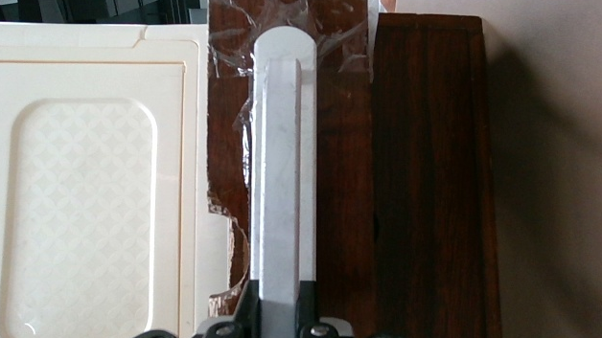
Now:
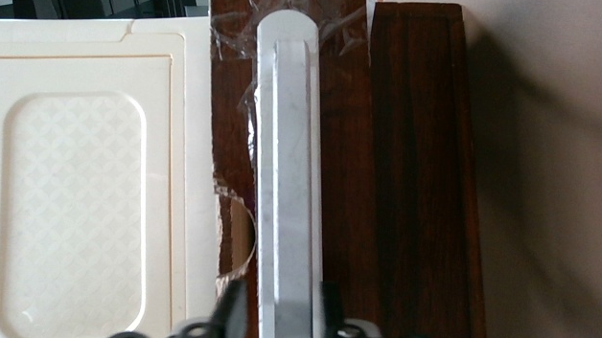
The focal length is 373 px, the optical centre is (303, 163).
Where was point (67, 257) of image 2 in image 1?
[73, 267]
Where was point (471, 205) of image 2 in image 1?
[488, 223]
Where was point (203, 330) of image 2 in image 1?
on the gripper
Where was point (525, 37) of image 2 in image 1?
[553, 54]
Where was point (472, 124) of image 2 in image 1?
[490, 140]
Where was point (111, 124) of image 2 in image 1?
[121, 132]
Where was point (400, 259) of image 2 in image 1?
[415, 277]
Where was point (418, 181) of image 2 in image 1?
[435, 197]
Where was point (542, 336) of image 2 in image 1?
out of view
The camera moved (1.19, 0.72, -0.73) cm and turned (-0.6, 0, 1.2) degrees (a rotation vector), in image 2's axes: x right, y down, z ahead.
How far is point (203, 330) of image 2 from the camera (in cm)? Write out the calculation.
Same point in image 1: it moves with the camera, so can't triangulate
Depth by eye: about 11.5 cm
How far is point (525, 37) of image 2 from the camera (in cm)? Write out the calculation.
Same point in image 1: (553, 54)
Lens distortion: small
Corrected for the turn = (553, 54) rotated by (0.6, 0, -1.2) degrees = (551, 45)
Shift in x = 551 - 525 = 26 px
Pixels from centre = 551 - 303 = 248 px
Depth = (focal length * move right - pixels from centre * move ahead) / shift = (373 * 1.19 - 248 * (-0.73)) / 26 = (443.87 - (-181.04)) / 26 = 624.91 / 26 = 24.0 cm
